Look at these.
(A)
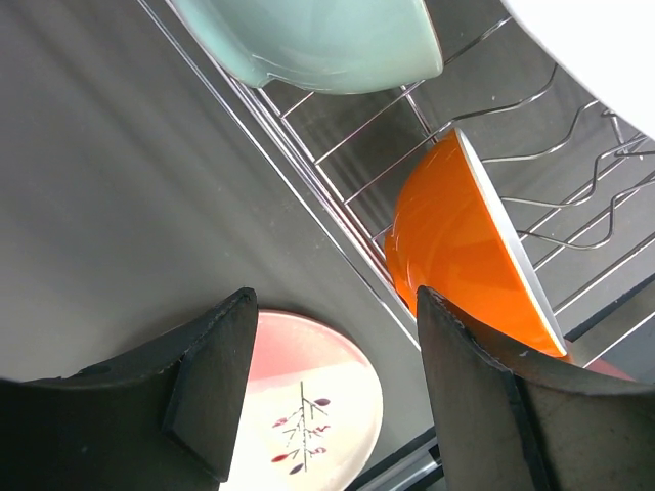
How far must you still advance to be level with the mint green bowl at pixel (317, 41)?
It's 0.033 m.

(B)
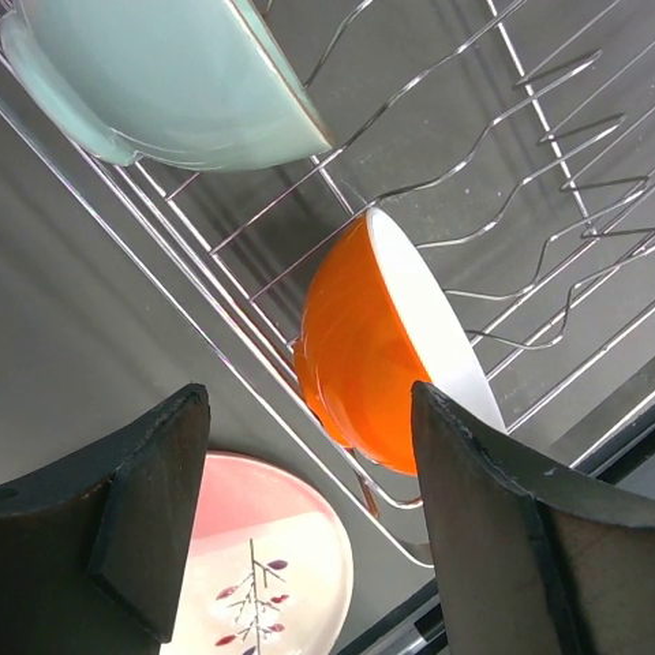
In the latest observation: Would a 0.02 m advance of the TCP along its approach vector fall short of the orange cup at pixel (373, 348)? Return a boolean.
true

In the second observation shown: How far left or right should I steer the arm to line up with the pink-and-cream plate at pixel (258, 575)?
It comes to 0.028 m left.

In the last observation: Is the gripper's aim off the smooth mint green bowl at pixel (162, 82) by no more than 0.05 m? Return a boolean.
false

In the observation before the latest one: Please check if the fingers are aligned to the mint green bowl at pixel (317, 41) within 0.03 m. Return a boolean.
false

